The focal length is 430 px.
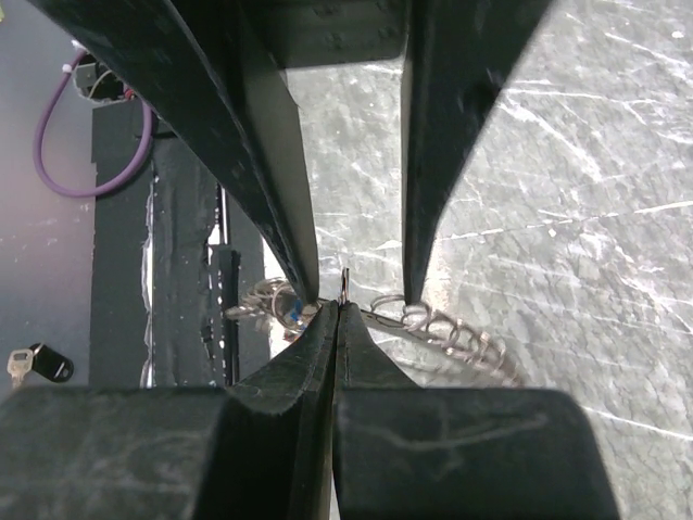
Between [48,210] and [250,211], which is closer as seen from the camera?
[250,211]

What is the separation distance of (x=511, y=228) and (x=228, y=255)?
25.3 cm

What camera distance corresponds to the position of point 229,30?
7.9 cm

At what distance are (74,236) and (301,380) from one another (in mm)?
406

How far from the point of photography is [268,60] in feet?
0.36

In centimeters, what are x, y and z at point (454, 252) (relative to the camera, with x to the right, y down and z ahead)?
(9.4, -0.7, 37.0)

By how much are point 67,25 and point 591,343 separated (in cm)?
37.7

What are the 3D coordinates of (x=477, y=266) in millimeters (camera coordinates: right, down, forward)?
(112, 6, 364)

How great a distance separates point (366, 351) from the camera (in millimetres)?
98

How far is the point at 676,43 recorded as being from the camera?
0.41 meters

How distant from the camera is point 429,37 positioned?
0.07 meters

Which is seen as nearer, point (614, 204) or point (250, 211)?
point (250, 211)

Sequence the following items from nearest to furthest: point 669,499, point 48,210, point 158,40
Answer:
point 158,40
point 669,499
point 48,210

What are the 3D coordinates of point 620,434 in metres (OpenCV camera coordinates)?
(0.208, 0.133, 0.317)

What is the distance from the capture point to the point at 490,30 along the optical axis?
70 millimetres

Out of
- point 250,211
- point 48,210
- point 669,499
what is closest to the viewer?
point 250,211

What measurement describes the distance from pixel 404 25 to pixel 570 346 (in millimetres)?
311

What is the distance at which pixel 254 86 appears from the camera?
0.304 ft

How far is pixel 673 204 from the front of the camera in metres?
0.37

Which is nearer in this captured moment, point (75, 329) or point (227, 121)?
point (227, 121)

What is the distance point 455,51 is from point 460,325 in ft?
0.99

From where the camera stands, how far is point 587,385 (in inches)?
12.95

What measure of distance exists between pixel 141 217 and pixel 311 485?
0.39 meters
